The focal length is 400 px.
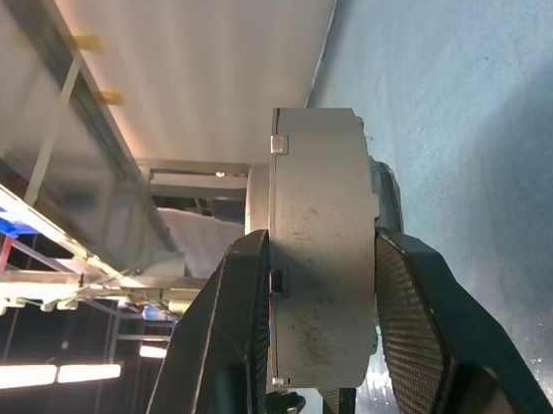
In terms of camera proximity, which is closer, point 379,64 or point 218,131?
point 379,64

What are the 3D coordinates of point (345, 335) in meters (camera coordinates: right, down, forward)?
(0.017, 0.031, 0.096)

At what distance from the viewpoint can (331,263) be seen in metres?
0.093

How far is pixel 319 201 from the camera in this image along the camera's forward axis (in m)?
0.095

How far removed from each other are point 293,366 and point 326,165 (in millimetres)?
51

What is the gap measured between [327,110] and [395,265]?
5.5cm

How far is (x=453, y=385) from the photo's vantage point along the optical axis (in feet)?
0.195

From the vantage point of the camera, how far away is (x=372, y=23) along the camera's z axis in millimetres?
374

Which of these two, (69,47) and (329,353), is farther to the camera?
(69,47)

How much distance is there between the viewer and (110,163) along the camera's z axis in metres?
0.936

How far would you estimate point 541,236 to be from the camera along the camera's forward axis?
139 mm

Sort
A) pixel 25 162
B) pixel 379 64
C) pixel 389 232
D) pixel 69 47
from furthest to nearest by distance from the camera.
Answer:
pixel 69 47 → pixel 25 162 → pixel 379 64 → pixel 389 232

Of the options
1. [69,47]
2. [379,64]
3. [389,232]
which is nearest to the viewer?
[389,232]

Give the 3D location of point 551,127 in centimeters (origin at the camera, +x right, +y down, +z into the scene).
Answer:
(9.6, -2.8, 13.6)

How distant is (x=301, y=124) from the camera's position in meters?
0.108

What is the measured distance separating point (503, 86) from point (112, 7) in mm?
602

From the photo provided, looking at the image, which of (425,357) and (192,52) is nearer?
(425,357)

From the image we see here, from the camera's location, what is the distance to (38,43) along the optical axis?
0.585 m

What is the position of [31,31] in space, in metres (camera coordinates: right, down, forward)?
(-0.359, -0.258, 0.564)

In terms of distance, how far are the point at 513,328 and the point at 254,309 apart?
128mm

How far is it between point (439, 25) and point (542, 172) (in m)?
0.133

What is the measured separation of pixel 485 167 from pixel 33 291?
3.393 ft

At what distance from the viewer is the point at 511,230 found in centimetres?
15.6
